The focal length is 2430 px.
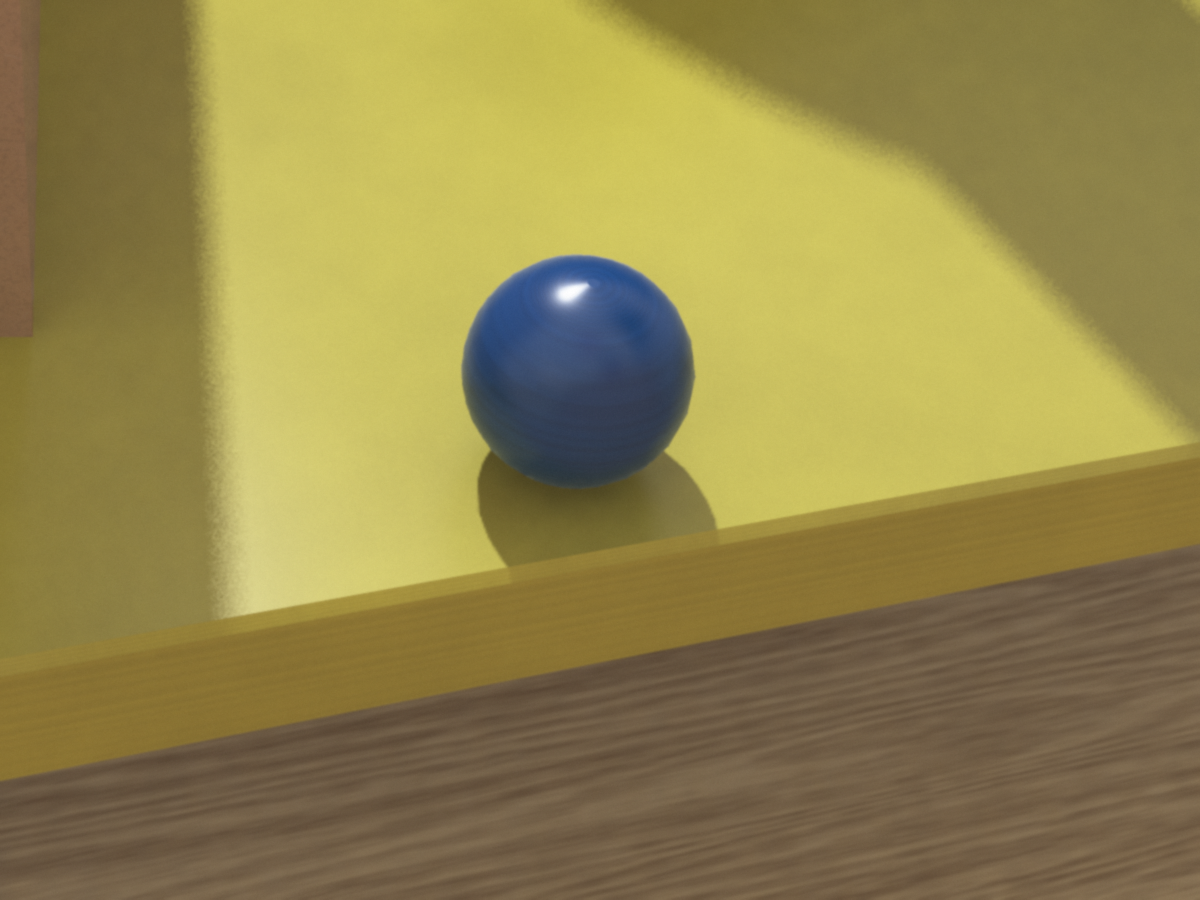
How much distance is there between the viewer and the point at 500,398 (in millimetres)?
400

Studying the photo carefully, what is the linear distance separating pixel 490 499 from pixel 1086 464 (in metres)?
0.11

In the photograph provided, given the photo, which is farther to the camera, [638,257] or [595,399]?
[638,257]

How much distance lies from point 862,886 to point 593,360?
46.49 inches

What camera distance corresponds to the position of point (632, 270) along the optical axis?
0.41 metres

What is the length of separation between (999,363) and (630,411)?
9.6 centimetres

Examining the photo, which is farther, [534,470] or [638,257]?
[638,257]

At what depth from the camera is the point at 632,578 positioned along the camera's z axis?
41.8 centimetres

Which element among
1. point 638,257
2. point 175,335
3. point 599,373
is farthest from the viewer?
point 638,257

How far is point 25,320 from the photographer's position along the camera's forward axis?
42.8 cm

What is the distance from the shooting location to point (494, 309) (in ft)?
1.33

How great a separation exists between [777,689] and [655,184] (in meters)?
1.17

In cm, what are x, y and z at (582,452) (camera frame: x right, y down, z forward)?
(-0.3, 0.0, 40.0)

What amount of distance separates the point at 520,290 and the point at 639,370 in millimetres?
24

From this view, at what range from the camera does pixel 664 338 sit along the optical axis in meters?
0.40

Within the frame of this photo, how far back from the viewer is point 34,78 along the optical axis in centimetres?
45.6

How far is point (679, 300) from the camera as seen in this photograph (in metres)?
0.46

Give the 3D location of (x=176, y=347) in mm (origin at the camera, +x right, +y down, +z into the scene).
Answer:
(-76, -18, 434)

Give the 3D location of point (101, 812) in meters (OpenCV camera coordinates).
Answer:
(-0.306, 0.223, 1.490)

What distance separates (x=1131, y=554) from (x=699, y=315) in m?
0.10

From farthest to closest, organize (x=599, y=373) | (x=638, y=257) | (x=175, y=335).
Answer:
(x=638, y=257) > (x=175, y=335) > (x=599, y=373)

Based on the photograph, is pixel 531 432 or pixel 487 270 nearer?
pixel 531 432

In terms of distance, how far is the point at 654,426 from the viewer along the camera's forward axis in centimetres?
40.2
